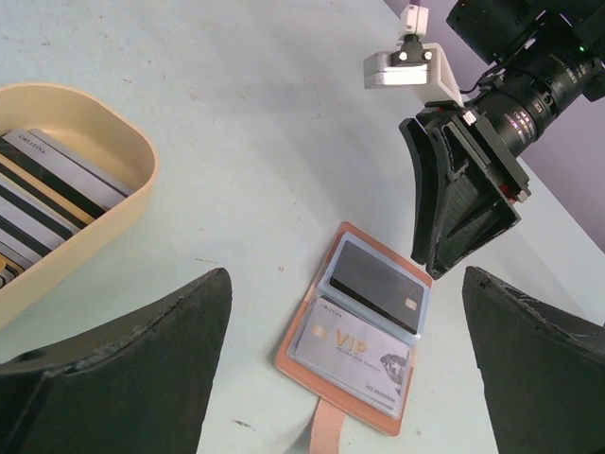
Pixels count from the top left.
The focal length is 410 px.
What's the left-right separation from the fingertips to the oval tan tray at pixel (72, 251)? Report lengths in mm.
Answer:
Left: 152mm
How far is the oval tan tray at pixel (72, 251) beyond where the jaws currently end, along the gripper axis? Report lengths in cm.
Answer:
5.1cm
